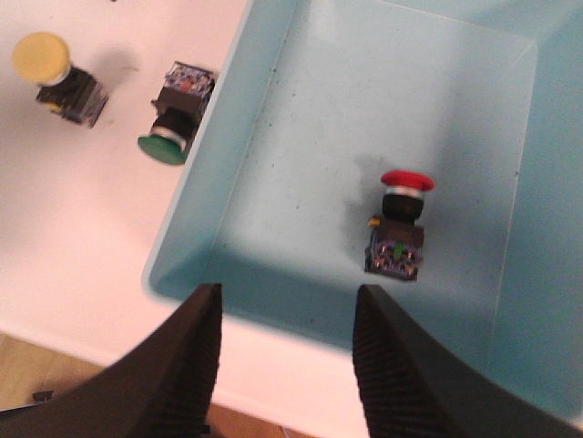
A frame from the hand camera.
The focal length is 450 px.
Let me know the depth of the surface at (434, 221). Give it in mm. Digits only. 351
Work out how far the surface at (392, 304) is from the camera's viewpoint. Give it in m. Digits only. 0.104
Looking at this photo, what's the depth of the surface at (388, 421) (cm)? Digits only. 8.8
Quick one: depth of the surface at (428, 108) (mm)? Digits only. 380
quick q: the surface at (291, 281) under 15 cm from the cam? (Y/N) N
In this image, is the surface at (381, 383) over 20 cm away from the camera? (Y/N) N
